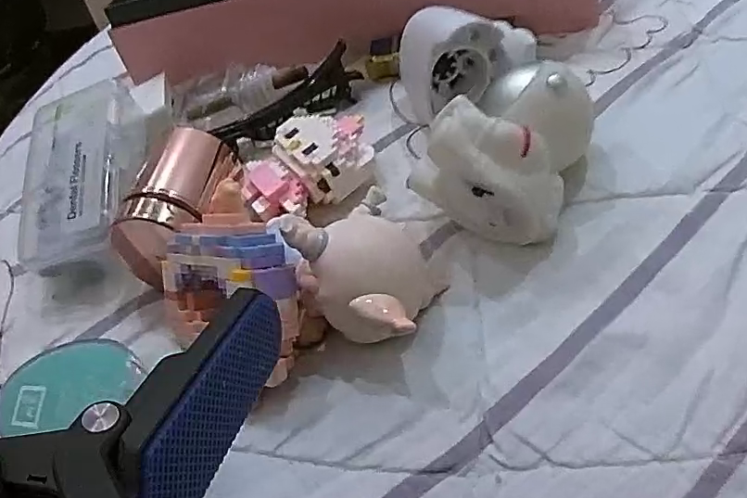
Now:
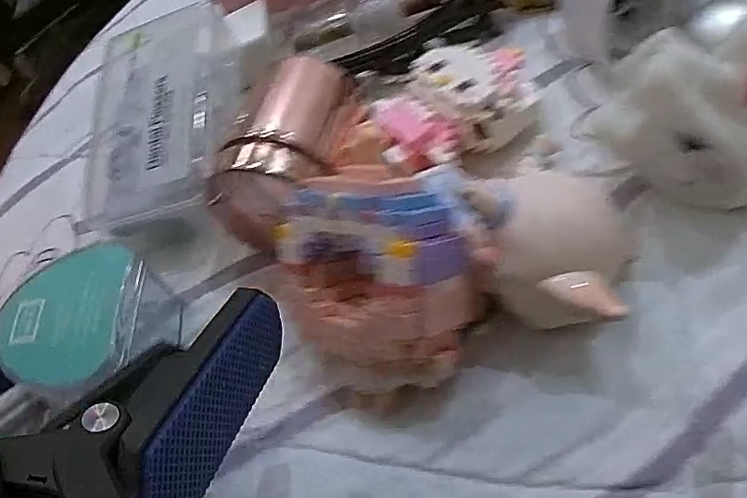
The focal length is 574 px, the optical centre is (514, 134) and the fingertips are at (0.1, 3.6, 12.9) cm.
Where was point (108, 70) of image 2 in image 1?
[36, 136]
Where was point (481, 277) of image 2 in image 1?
[307, 300]
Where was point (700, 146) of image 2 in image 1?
[486, 193]
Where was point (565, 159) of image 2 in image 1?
[393, 207]
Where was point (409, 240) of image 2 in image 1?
[247, 269]
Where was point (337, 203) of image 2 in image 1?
[198, 242]
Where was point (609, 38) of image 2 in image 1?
[433, 103]
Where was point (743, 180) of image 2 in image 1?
[528, 220]
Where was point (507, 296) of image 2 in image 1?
[328, 315]
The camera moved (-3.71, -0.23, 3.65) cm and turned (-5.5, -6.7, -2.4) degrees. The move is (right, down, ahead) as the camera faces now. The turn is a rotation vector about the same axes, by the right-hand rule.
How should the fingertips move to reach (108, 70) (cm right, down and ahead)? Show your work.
In image 1: (36, 136)
Lens distortion: too large to triangulate
Depth ≈ 19.1 cm
Right of the camera ≈ -16.6 cm
Down from the camera ≈ -2.6 cm
Offset = (right, down, depth) - fingertips = (-16.6, -2.6, 19.1) - (0.1, 3.6, 12.9) = (-16.7, -6.2, 6.2) cm
Would the fingertips close on that exact spot? no
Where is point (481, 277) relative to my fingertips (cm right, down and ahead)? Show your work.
In image 1: (307, 300)
Lens distortion: too large to triangulate
Depth ≈ 13.5 cm
Right of the camera = (x - centre x) * depth / focal length = (481 - 514) * 13.5 / 574 = -0.8 cm
Down from the camera = (y - centre y) * depth / focal length = (277 - 134) * 13.5 / 574 = 3.4 cm
Offset = (right, down, depth) - fingertips = (-0.8, 3.4, 13.5) - (0.1, 3.6, 12.9) = (-0.9, -0.2, 0.6) cm
Would the fingertips close on that exact spot? maybe
